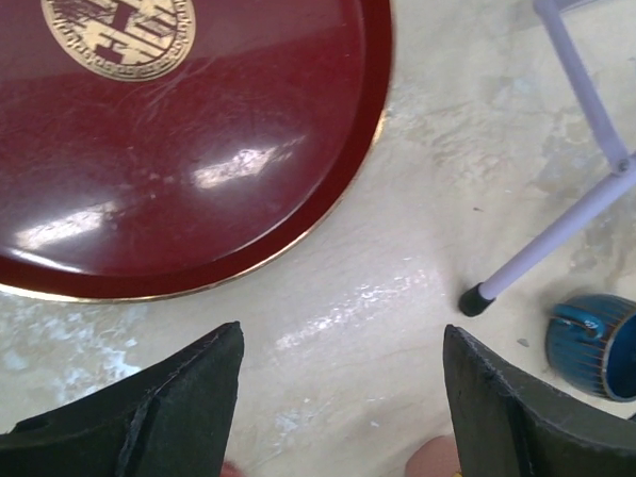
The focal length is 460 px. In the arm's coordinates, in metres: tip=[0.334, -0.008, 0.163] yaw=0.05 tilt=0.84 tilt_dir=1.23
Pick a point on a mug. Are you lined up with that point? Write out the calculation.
Mug: pixel (606, 331)
Going straight down, the gripper lands at: (256, 279)
Gap right in the image ≈ 0.253 m
Gap up in the image ≈ -0.045 m
Image right, in the arm's axes = (cos(yaw), sin(yaw)) = (cos(0.05), sin(0.05)) = (0.999, 0.050)
Image up, in the arm's axes = (-sin(yaw), cos(yaw)) = (-0.050, 0.999)
Move = gap right × image right + gap up × image up = 0.253 × (0.999, 0.050) + (-0.045) × (-0.050, 0.999) = (0.255, -0.032) m
New position = tip + move = (0.334, -0.008) + (0.255, -0.032) = (0.589, -0.040) m
Length of the move = √(0.255² + (-0.032)²) = 0.257 m
Lined up (within 0.02 m)? 0.257 ≥ 0.02, so no
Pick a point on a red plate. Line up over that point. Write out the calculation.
Red plate: pixel (142, 131)
Going straight down, the gripper lands at: (256, 279)
Gap right in the image ≈ -0.063 m
Gap up in the image ≈ 0.085 m
Image right, in the arm's axes = (cos(yaw), sin(yaw)) = (cos(0.05), sin(0.05)) = (0.999, 0.050)
Image up, in the arm's axes = (-sin(yaw), cos(yaw)) = (-0.050, 0.999)
Move = gap right × image right + gap up × image up = -0.063 × (0.999, 0.050) + 0.085 × (-0.050, 0.999) = (-0.067, 0.082) m
New position = tip + move = (0.334, -0.008) + (-0.067, 0.082) = (0.267, 0.074) m
Length of the move = √((-0.067)² + 0.082²) = 0.106 m
Lined up already (within 0.02 m)? 0.106 ≥ 0.02, so no
